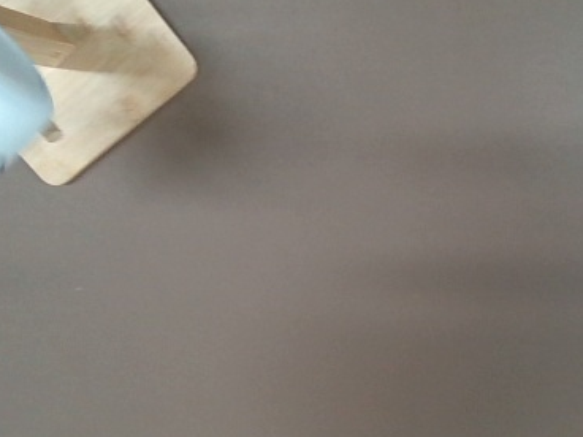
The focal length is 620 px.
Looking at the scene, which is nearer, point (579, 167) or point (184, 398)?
point (579, 167)

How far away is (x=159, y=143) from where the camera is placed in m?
0.536

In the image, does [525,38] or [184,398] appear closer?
[525,38]

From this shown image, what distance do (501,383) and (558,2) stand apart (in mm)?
337

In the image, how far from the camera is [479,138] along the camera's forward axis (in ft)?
1.686

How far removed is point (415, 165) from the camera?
20.54 inches

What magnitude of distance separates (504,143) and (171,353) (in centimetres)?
34.8

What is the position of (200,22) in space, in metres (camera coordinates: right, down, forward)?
(-0.071, -0.156, 0.518)

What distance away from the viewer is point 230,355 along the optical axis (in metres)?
0.560

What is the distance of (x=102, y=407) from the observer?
57.7 cm

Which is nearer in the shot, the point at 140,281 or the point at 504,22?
the point at 504,22

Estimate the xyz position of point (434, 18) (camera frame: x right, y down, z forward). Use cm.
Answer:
(11.8, -16.3, 50.3)

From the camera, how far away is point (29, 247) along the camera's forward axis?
55.9 centimetres

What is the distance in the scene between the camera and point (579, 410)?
1.785 ft

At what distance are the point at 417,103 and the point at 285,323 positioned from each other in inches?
8.80

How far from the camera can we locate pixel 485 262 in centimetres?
52.9

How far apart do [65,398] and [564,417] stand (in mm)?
467

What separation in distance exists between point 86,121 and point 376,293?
0.280 m

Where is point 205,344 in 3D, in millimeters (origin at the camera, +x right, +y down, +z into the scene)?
(-76, 114, 560)

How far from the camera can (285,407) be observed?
22.23 inches

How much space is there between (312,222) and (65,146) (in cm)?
21.0
